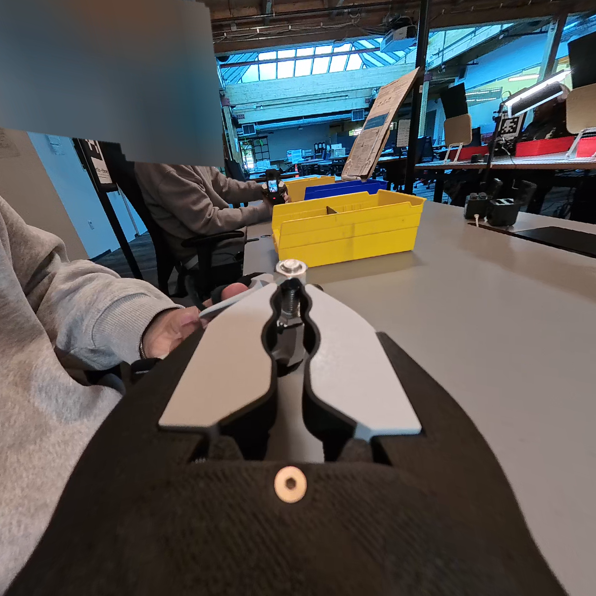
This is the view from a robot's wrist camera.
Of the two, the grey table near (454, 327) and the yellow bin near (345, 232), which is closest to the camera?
the grey table
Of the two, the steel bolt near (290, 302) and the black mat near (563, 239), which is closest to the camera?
the steel bolt
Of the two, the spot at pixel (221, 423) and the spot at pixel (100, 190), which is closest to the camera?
the spot at pixel (221, 423)
